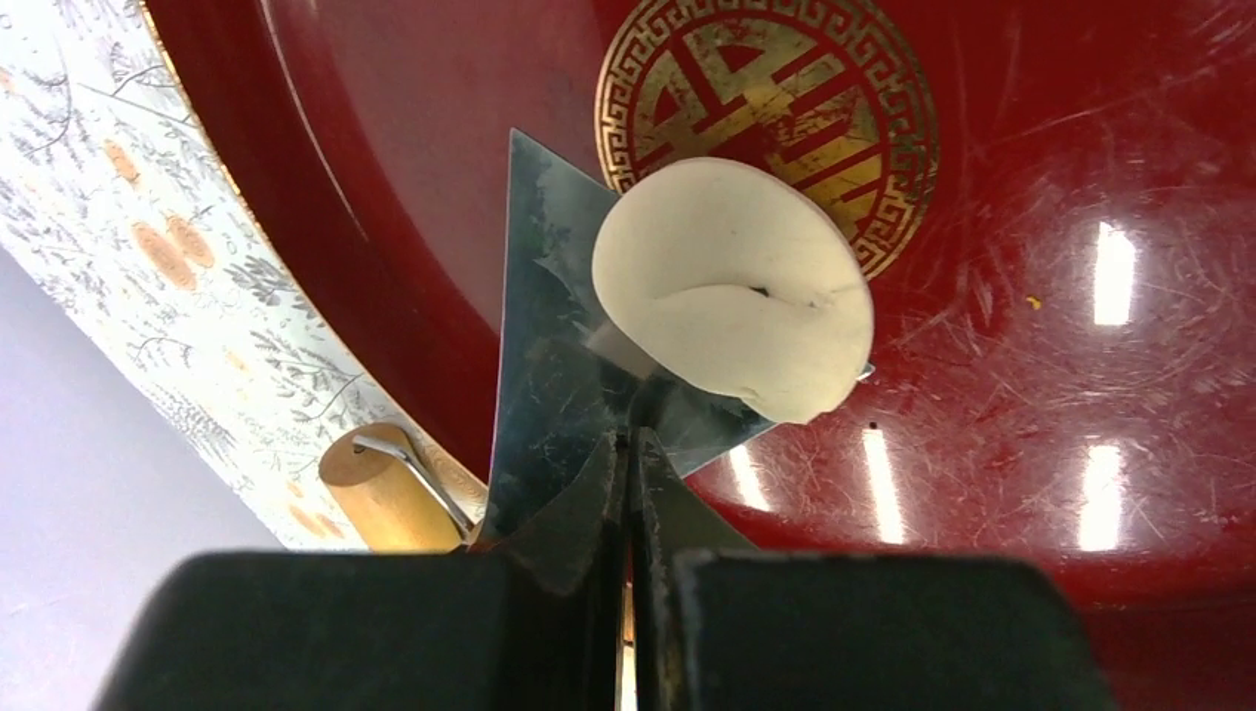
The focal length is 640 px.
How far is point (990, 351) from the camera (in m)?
0.128
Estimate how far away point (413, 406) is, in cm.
22.2
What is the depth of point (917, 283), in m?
0.127
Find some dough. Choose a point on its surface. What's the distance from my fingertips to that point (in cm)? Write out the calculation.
Where the fingertips would meet: at (630, 442), depth ≈ 14.9 cm
Dough: at (730, 285), depth ≈ 12.1 cm
Ahead = object depth − fingertip depth = 12.1 − 14.9 = -2.8 cm
Right of the fingertips ≈ 1.9 cm
Down from the fingertips ≈ -3.3 cm
Distance = √(ahead² + right² + down²) = √((-2.8)² + 1.9² + (-3.3)²) = 4.7 cm
